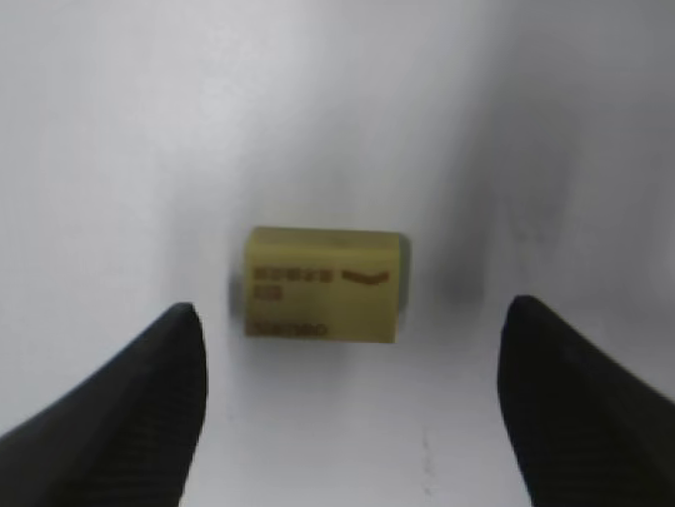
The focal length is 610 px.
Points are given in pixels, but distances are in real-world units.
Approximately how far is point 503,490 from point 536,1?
0.113 meters

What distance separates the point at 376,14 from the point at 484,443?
0.329 feet

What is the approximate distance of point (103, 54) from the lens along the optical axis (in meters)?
0.116

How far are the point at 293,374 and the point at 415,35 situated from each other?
0.258ft

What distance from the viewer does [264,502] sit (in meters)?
0.157

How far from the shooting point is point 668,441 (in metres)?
0.073

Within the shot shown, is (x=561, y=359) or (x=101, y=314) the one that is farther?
(x=101, y=314)

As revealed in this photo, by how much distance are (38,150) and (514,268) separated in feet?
0.328

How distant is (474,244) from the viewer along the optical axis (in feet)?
0.421

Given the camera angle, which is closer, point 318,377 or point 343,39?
point 343,39

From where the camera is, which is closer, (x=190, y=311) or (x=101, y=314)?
(x=190, y=311)

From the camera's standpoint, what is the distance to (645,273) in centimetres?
12.9

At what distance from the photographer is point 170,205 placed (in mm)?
127

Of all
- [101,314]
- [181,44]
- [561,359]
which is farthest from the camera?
[101,314]

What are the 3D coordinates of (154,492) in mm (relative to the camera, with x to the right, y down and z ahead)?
(-28, 36, 97)

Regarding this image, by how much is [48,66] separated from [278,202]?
0.163 feet

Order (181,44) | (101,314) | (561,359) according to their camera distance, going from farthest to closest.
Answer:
(101,314) > (181,44) > (561,359)

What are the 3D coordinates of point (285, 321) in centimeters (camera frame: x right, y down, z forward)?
(-1.0, 1.4, 12.6)

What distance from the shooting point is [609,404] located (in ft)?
0.267

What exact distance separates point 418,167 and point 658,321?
0.209 feet

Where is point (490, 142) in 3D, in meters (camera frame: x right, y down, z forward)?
(0.030, -0.022, 0.119)

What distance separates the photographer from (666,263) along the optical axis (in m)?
0.128

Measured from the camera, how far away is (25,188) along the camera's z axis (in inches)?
5.00
